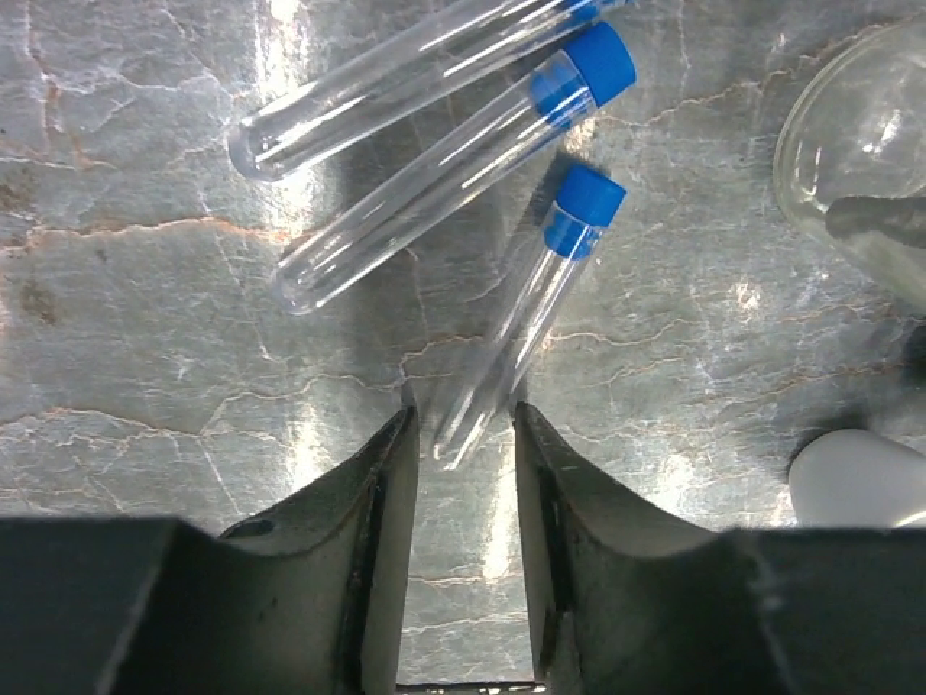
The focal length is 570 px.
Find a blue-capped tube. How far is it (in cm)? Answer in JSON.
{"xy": [583, 76], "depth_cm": 10.2}
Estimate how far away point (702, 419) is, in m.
0.160
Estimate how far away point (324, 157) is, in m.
0.114
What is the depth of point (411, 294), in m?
0.132
